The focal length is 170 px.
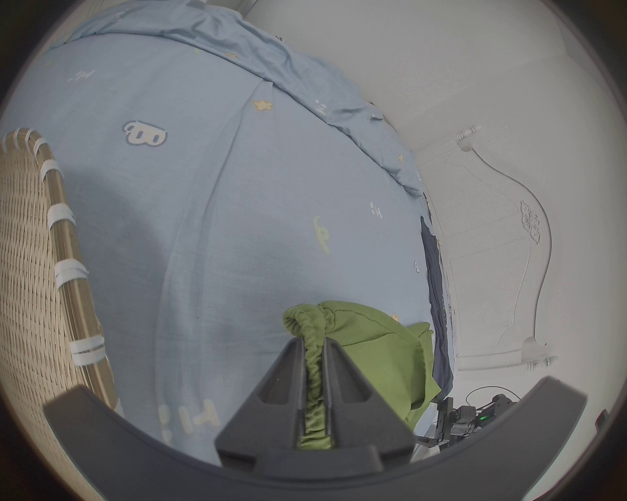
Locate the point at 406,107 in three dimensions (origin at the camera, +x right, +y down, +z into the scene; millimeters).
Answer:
(797, -1233, 1063)

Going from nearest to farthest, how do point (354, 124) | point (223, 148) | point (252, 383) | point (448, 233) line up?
point (252, 383), point (223, 148), point (354, 124), point (448, 233)

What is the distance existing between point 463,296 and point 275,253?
1.009 m

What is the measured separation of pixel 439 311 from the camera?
0.520 m

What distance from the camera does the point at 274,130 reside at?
0.222 meters

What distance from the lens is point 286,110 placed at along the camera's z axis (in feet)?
0.857

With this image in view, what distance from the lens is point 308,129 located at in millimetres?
288

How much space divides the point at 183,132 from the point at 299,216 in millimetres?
168

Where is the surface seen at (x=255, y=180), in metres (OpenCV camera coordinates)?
(-0.065, -0.079, 0.178)

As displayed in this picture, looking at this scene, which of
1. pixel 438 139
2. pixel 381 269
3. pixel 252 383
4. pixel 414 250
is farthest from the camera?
pixel 438 139

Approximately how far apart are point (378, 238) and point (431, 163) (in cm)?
108.3

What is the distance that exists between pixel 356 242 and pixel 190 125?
279 mm

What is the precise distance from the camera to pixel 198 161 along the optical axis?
0.137 metres

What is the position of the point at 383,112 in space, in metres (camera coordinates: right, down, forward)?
(0.604, -1.186, 1.139)

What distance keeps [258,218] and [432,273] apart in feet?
2.091

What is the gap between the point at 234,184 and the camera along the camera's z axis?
159mm

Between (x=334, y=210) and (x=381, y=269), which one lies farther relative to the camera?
(x=381, y=269)

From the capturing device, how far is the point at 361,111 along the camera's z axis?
41.1 centimetres

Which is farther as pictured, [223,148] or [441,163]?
[441,163]

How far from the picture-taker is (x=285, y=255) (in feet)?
0.582

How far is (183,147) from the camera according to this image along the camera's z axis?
129mm

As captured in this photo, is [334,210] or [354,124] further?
[354,124]
